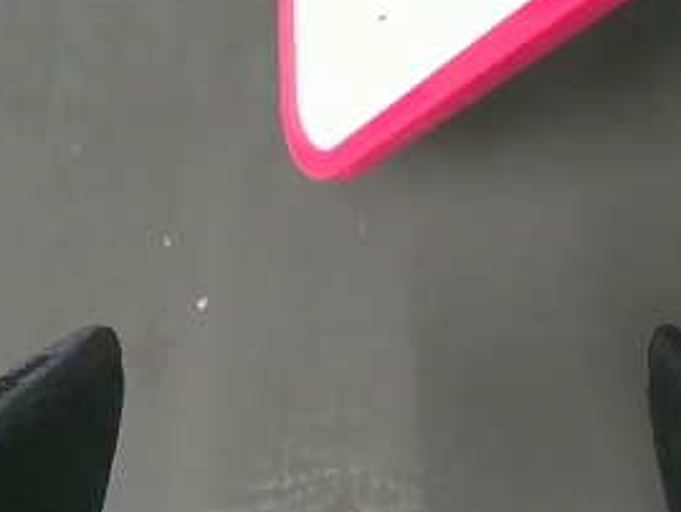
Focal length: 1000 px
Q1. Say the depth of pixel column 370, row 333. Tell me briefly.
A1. Somewhere near 8.9 inches.

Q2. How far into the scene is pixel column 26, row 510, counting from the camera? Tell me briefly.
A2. 4.5 inches.

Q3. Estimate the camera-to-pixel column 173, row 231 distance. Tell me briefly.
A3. That's 10.2 inches.

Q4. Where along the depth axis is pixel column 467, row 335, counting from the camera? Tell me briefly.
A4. It's about 8.4 inches away.

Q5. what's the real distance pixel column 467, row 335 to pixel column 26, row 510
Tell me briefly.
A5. About 4.7 inches, straight-line.

